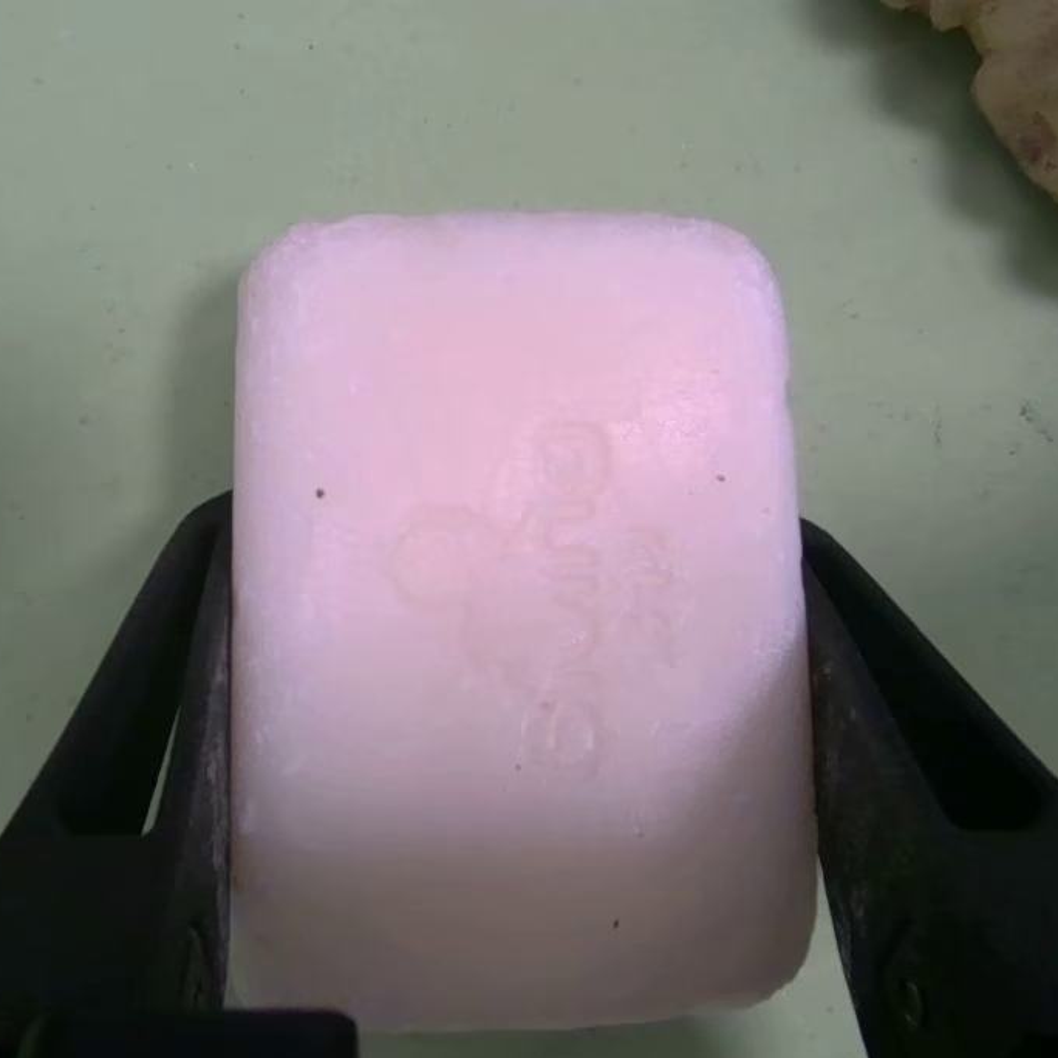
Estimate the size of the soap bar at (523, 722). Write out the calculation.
Real size ≈ 8.9 cm
Opposite edges: (523, 214), (523, 1027)
Apparent size = 1027 − 214 = 813 px
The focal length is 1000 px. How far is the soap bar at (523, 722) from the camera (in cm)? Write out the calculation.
Distance from the camera = focal length × real size / apparent size = 1000 × 8.9 / 813 = 10.9 cm
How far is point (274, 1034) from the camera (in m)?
0.065
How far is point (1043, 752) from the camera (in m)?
0.129
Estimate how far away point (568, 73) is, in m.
0.137
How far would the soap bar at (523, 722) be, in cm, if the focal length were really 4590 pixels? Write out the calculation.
Distance from the camera = focal length × real size / apparent size = 4590 × 8.9 / 813 = 50.2 cm
